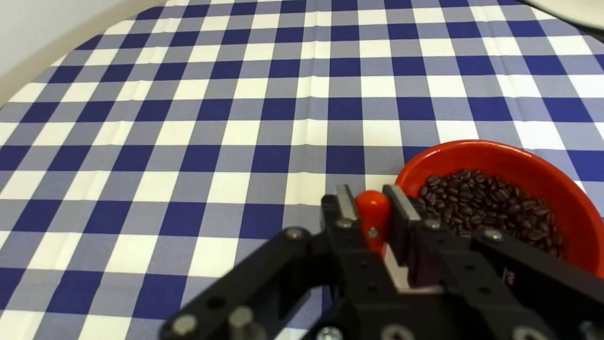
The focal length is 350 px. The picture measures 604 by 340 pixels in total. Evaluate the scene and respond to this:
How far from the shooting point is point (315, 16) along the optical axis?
23.44 inches

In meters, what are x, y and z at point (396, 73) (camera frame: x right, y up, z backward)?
(0.135, 0.136, -0.490)

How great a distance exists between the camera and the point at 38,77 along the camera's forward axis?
56.5 cm

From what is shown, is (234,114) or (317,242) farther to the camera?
(234,114)

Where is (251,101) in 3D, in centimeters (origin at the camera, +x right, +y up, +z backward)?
(-7.0, 9.6, -48.5)

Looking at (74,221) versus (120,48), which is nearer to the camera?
(74,221)

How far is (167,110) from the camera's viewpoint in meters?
0.49

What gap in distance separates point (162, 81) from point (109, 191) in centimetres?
19.7

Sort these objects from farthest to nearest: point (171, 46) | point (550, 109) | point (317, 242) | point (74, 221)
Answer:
point (171, 46) → point (550, 109) → point (74, 221) → point (317, 242)

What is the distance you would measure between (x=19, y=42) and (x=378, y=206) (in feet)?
2.45

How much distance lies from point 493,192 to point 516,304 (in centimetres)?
29.3

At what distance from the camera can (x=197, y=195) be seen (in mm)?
400

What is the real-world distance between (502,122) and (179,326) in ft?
1.46

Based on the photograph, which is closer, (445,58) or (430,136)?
(430,136)

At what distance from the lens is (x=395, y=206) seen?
0.486 feet

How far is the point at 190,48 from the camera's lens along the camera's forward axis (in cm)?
57.5

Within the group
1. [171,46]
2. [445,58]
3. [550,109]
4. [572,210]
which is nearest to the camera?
[572,210]

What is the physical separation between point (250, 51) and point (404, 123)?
0.906 feet

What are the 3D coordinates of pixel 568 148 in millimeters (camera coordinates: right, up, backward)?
(301, 24, -389)

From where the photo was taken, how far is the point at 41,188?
0.43m

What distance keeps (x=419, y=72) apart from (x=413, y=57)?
0.04 m

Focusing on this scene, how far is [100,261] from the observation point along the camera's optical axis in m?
0.36

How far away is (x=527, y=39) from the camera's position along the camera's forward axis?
1.674ft
